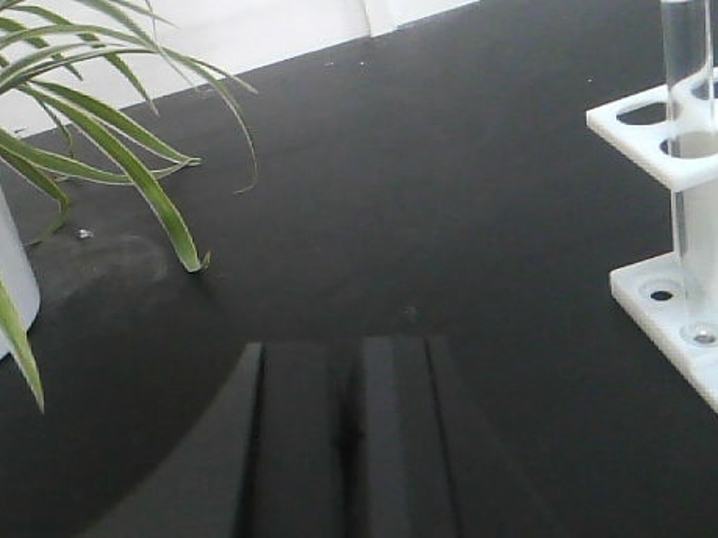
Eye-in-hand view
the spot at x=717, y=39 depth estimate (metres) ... 0.590
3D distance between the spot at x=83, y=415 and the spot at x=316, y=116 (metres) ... 0.343
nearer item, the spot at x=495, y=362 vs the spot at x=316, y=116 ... spot at x=495, y=362
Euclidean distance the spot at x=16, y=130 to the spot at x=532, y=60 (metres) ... 0.534
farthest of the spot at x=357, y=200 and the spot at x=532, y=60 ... spot at x=532, y=60
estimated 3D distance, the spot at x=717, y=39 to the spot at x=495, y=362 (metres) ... 0.379
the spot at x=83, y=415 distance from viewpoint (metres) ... 0.403
